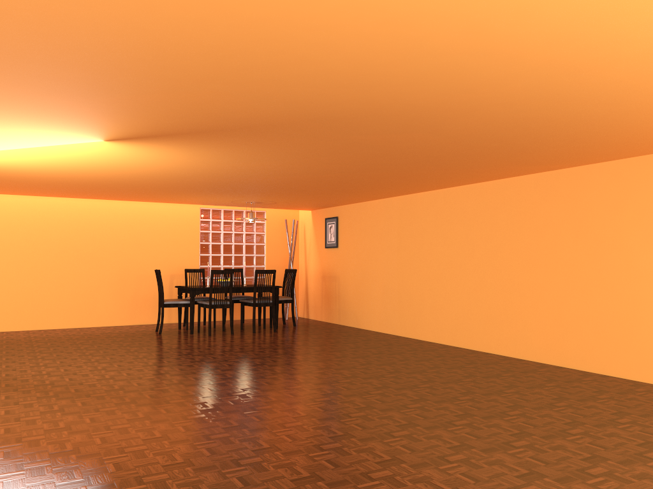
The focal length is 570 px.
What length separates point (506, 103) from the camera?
2.89 metres

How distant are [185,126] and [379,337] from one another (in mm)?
4117

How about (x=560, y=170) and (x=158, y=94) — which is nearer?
(x=158, y=94)

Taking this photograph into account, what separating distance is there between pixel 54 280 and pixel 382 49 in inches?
263

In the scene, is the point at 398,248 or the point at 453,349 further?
the point at 398,248

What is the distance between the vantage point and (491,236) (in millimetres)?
5612

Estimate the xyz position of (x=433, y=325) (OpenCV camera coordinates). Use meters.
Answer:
(1.21, 0.91, 6.35)

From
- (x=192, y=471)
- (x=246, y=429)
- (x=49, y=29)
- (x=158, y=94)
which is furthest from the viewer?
(x=246, y=429)

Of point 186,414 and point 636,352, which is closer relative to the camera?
point 186,414

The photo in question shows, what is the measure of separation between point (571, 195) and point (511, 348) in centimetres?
154

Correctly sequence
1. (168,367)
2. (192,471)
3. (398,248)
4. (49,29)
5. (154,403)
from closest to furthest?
(49,29) → (192,471) → (154,403) → (168,367) → (398,248)

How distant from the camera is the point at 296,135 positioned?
11.9 feet

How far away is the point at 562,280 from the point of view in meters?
4.89

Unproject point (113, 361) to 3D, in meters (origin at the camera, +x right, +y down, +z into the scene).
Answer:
(-1.91, 1.05, 5.06)

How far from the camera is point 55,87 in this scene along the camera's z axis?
8.69 feet

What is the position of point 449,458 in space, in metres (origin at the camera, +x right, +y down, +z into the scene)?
(0.56, 0.98, 2.59)

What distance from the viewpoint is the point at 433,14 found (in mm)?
1861

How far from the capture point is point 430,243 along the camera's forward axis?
6.43 m

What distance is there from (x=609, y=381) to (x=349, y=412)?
219 cm

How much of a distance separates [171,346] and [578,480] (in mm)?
4571

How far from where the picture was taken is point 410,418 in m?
3.26

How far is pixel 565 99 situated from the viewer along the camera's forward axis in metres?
2.82

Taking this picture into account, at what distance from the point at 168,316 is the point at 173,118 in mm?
5523
